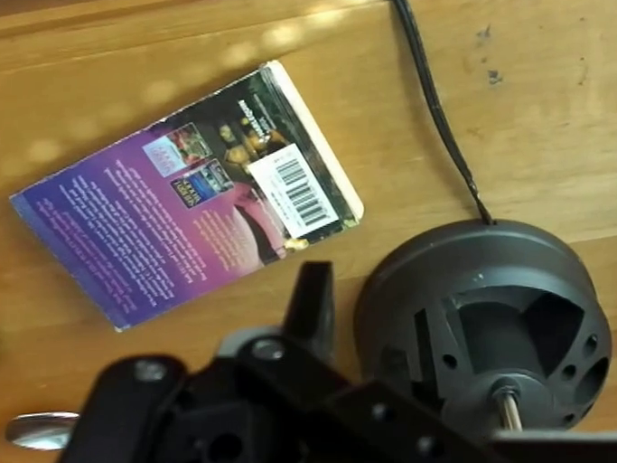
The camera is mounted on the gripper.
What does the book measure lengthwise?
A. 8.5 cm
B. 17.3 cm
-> B
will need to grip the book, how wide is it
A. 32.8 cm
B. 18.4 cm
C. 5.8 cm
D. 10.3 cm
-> D
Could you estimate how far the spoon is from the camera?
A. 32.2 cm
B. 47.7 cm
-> B
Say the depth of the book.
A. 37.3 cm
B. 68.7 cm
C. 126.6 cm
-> A
